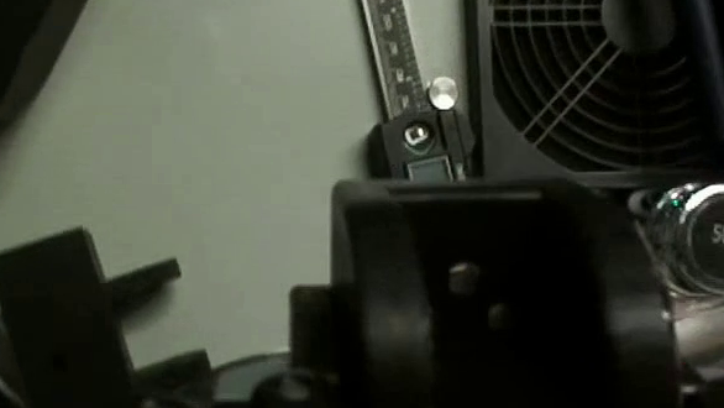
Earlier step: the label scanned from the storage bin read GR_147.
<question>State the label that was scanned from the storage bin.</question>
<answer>GR_147</answer>
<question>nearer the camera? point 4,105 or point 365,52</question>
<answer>point 4,105</answer>
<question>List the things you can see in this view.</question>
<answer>There is a digital caliper, a fan with a grille, a shiny round metallic or glassy object, and several dark gripper or machine parts on a pale surface.</answer>
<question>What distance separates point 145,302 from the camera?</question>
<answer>31.0 centimetres</answer>
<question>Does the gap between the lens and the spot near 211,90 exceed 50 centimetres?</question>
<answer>nope</answer>
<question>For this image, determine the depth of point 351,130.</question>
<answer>32.9 centimetres</answer>
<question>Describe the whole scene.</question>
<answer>A dimly lit, pale surface is seen from close up, with dark mechanical parts filling much of the lower foreground. Several items are crowded together along the upper and right side, while the upper left of the surface is mostly clear.</answer>
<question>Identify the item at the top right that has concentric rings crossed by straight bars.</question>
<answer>It looks like a fan with a dark protective grille.</answer>
